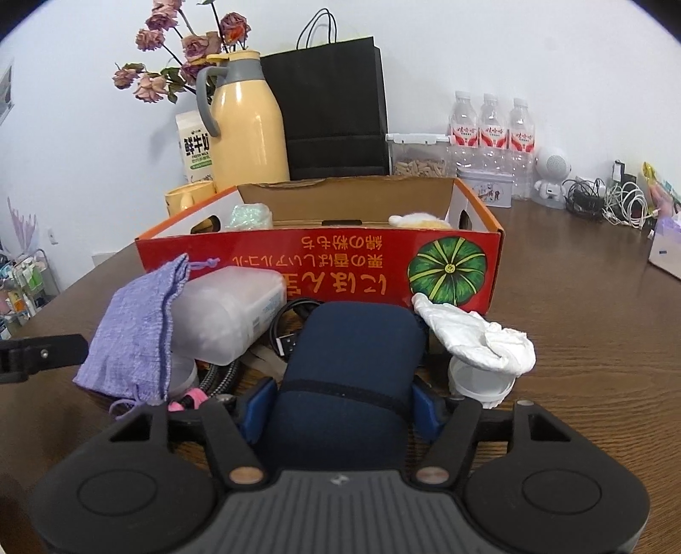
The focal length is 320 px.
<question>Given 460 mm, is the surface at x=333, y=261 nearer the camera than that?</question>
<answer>yes</answer>
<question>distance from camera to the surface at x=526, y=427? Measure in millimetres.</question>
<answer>It's roughly 71 mm from the lens.</answer>
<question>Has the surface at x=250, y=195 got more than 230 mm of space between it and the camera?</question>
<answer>yes</answer>
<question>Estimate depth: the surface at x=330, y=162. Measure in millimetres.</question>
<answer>The camera is 580 mm from the surface at x=330, y=162.</answer>
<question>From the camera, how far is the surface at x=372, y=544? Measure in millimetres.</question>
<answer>Roughly 39 mm.</answer>
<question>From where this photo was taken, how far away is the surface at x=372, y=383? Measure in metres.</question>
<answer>It's about 0.124 m away.</answer>
